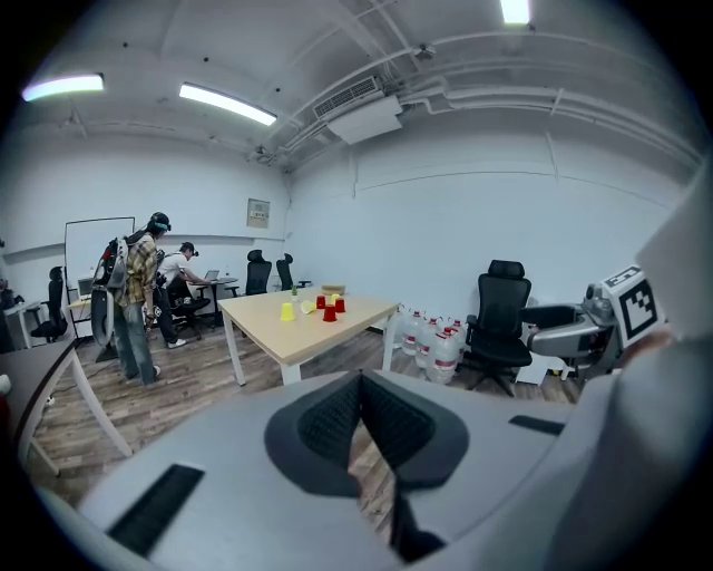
shallower of the spot at pixel <403, 336> and the spot at pixel <345, 279> ... the spot at pixel <403, 336>
the spot at pixel <482, 177> z distance from camera ... 1.38 m
depth reading for the spot at pixel <265, 166> ... 2.74 m
the spot at pixel <241, 264> camera distance ... 2.82 m
the spot at pixel <256, 270> distance from lens ... 2.36 m
the spot at pixel <364, 375> z-depth ... 0.10 m
the spot at pixel <364, 375> to the spot at pixel <403, 336> straight line ... 1.95 m
